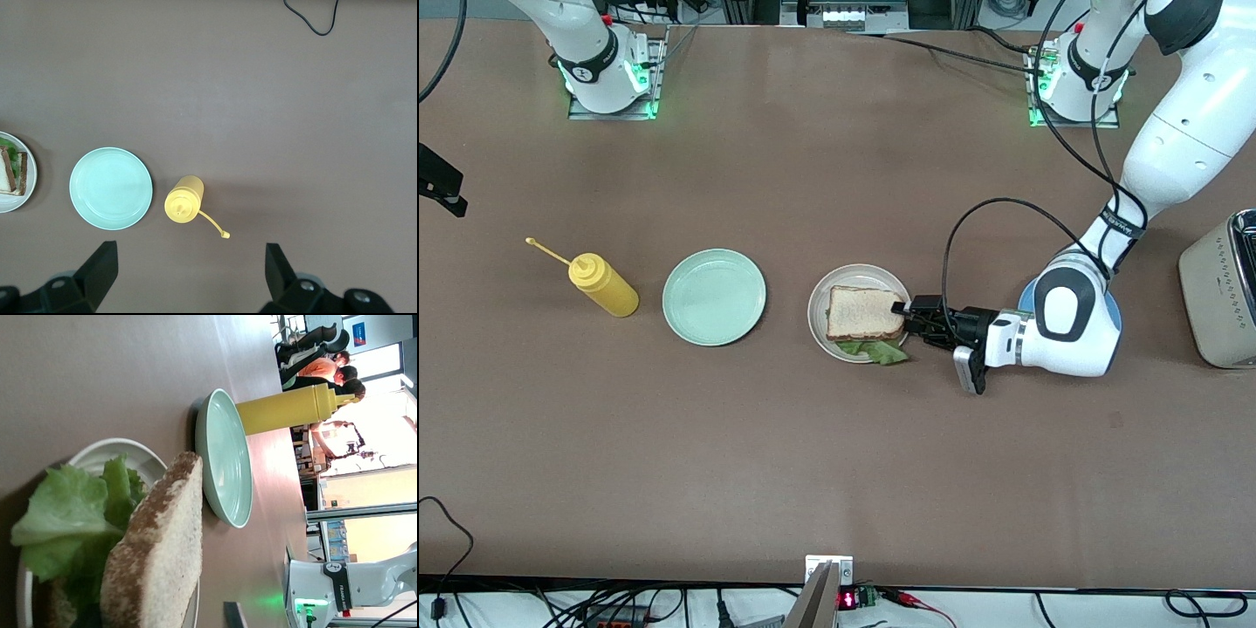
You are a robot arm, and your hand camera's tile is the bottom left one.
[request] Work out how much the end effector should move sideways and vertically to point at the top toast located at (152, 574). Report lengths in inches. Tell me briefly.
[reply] Roughly 0 inches left and 1 inch up.
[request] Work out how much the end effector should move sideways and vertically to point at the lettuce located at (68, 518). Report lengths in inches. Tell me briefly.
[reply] Roughly 2 inches left and 2 inches up.
